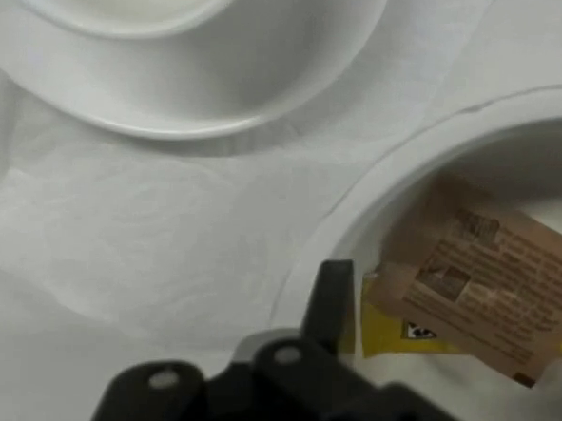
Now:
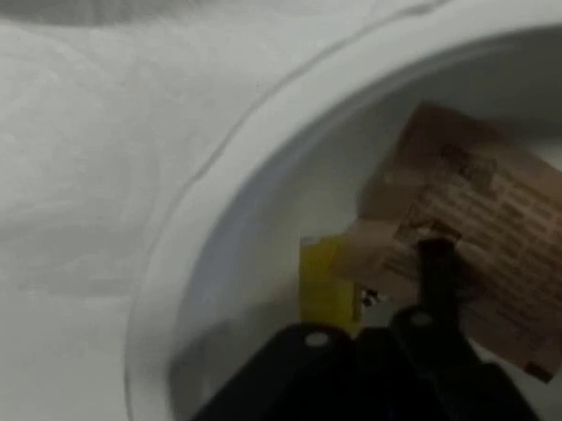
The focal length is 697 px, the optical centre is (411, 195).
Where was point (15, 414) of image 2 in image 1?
out of view
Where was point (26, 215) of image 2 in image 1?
[173, 290]
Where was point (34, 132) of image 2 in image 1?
[182, 230]
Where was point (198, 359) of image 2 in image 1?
hidden
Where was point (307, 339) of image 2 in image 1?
on the gripper
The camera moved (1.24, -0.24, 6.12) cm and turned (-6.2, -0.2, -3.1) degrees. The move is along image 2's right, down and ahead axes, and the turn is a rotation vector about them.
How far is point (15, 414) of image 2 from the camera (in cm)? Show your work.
In image 1: out of view, so can't triangulate
Depth by eye ≈ 18.7 cm
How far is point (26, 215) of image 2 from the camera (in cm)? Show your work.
In image 1: (173, 290)
Lens distortion: small
Corrected for the turn = (173, 290) rotated by (6.2, 0.2, 3.1) degrees = (175, 201)
Disparity in x = 175 - 26 = 149 px
Pixels from centre = 175 - 411 = -236 px
Depth = (focal length * move right - pixels from centre * move ahead) / disparity = (697 * 1.24 - (-236) * 6.12) / 149 = (864.28 - (-1444.32)) / 149 = 2308.6 / 149 = 15.5 cm
